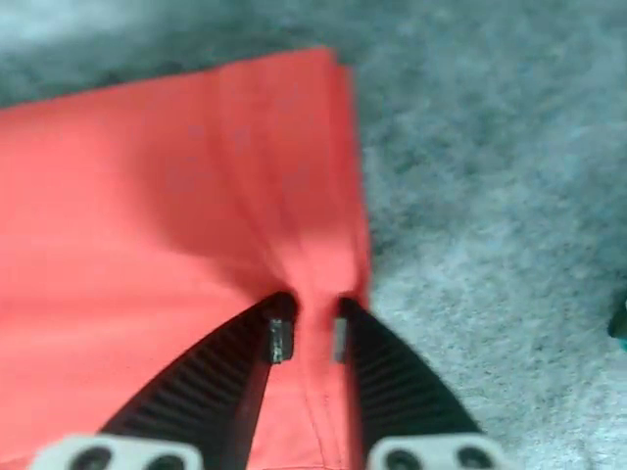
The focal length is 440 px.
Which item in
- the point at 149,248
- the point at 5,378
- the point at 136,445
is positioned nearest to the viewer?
the point at 136,445

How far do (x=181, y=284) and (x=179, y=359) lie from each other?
21mm

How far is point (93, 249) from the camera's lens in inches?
3.88

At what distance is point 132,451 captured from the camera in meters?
0.07

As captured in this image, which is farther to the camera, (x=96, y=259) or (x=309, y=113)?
(x=96, y=259)

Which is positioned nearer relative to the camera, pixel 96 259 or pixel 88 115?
pixel 88 115

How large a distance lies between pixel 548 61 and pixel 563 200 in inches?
1.44

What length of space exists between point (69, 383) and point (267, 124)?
4.28 inches

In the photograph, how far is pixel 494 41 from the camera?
7.6 cm

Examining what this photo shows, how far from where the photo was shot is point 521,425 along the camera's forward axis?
19.2 centimetres

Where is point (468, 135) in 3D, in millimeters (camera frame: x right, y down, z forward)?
(29, -20, 89)

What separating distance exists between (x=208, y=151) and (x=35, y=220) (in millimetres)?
41

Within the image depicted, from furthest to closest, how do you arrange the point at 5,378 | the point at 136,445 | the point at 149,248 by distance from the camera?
1. the point at 5,378
2. the point at 149,248
3. the point at 136,445

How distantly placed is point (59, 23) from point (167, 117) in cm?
2.1

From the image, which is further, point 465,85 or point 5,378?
point 5,378

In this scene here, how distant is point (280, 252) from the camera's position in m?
0.10

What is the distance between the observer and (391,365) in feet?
0.32

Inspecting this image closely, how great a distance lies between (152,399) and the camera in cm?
8.6

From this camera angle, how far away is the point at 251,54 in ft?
0.25

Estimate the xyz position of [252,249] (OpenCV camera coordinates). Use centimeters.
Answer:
(-1.7, 0.3, 10.3)

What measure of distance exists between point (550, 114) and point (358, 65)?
4.0cm

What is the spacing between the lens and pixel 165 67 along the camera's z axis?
7.6 cm

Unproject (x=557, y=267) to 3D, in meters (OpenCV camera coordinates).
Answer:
(0.064, 0.009, 0.120)
